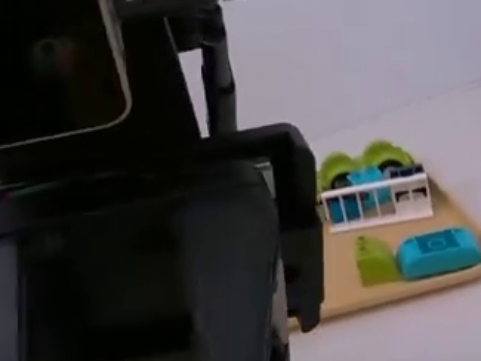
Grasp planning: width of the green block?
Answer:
1.3 inches
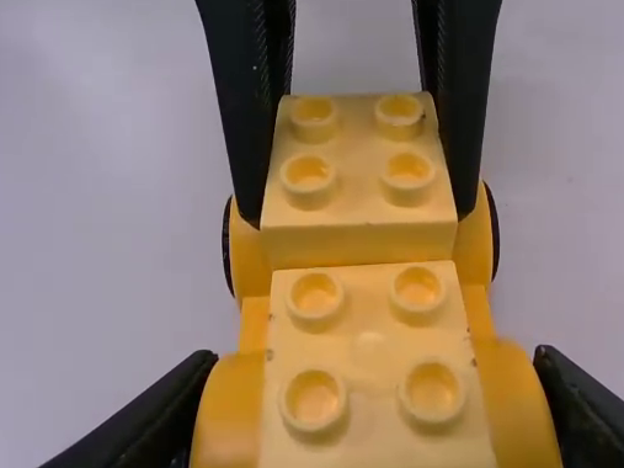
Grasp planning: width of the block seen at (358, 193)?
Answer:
1.3 inches
